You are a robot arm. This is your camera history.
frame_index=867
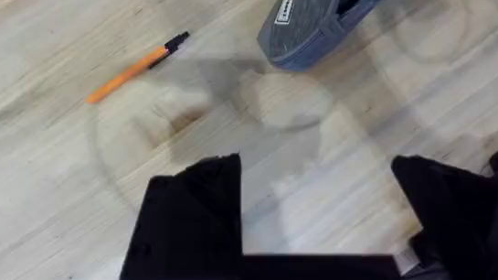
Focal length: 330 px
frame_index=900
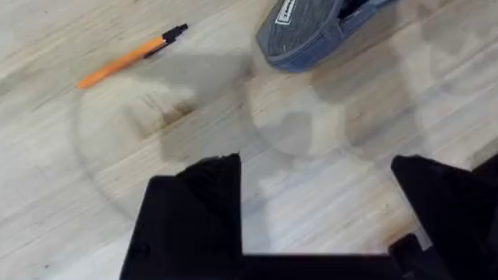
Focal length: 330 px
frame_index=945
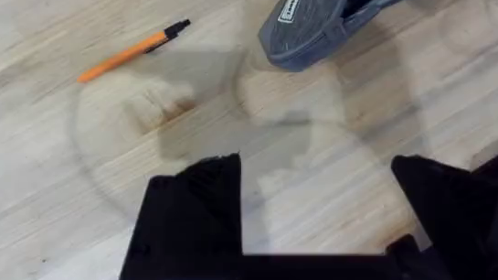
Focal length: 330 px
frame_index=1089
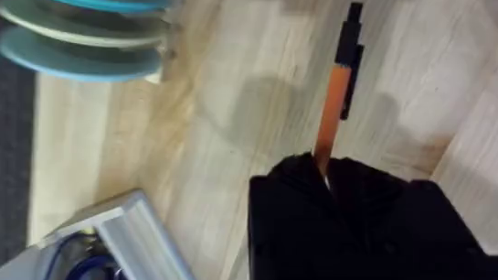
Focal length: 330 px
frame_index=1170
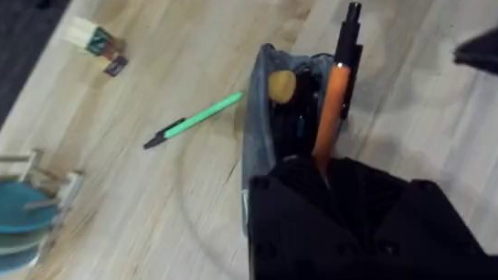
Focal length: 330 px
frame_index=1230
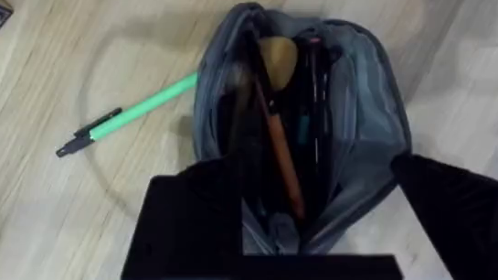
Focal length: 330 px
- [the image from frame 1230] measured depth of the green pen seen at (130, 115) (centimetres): 27
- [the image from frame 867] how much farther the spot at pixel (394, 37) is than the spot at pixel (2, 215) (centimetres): 6
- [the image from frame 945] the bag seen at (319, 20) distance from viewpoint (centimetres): 35
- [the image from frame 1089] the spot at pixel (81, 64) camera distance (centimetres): 22
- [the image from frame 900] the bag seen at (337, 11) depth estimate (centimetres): 34
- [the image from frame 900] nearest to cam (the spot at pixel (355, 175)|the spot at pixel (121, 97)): spot at pixel (121, 97)
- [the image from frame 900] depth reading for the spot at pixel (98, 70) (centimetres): 39
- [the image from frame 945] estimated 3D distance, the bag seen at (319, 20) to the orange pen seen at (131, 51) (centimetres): 22
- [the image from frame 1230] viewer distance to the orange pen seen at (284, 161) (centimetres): 25
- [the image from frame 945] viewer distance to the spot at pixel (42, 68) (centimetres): 37
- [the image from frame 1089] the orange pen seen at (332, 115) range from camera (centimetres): 19
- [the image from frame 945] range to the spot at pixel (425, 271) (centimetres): 46
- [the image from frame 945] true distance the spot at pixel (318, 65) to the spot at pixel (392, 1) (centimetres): 11
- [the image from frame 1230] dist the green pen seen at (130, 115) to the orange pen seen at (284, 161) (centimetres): 13
